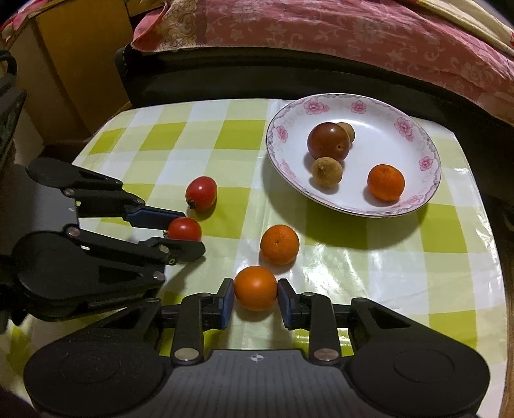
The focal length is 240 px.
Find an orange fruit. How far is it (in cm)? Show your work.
Pixel: (279, 241)
Endpoints: (271, 262), (288, 227)
Size in pixels = sqrt((288 - 271)^2 + (262 - 227)^2) = 39 px
Actual size: about 3.1 cm
Depth = focal length * actual size / size in pixels = 240 * 3.1 / 39 = 19.1 cm
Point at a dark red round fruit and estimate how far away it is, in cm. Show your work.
Pixel: (202, 190)
Endpoints: (201, 176), (201, 211)
Size in pixels = 211 - 176 = 35 px
Actual size: about 3.3 cm
Depth = focal length * actual size / size in pixels = 240 * 3.3 / 35 = 22.6 cm
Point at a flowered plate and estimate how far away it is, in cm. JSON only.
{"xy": [388, 137], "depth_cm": 24.2}
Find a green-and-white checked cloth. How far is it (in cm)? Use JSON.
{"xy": [430, 264], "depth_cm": 17.2}
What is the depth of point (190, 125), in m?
0.302
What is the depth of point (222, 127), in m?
0.292
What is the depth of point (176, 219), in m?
0.193
